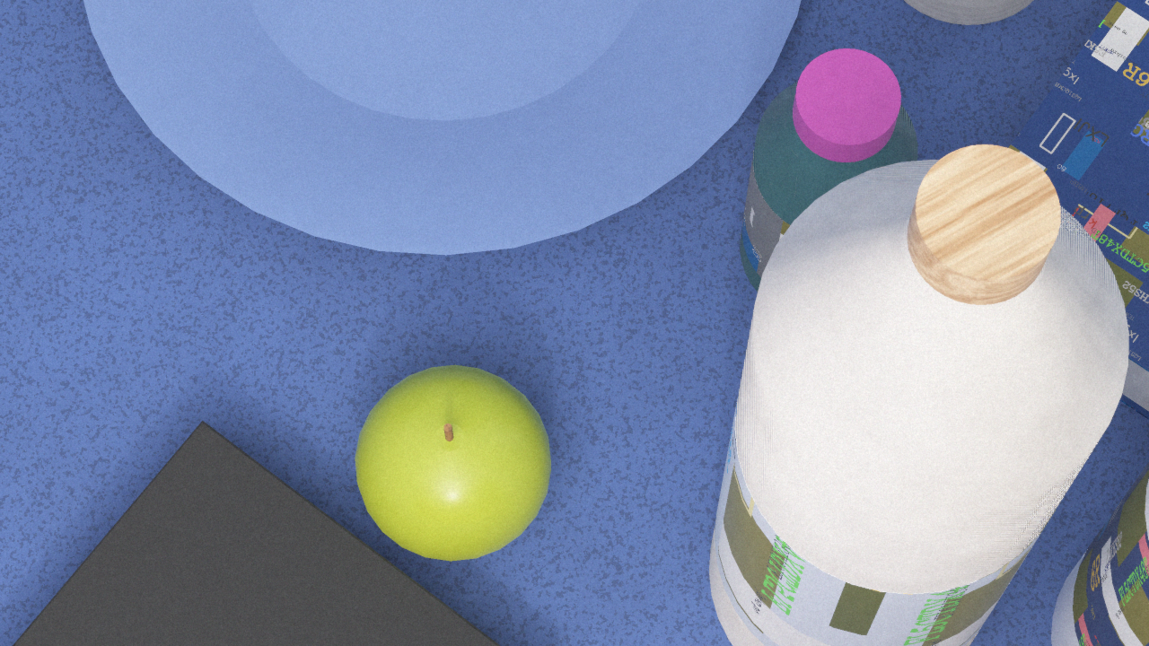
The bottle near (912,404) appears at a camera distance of 60cm.
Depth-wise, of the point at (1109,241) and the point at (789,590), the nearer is the point at (789,590).
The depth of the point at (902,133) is 80cm.
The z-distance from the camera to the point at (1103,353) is 62cm.
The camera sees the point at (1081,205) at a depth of 86cm.
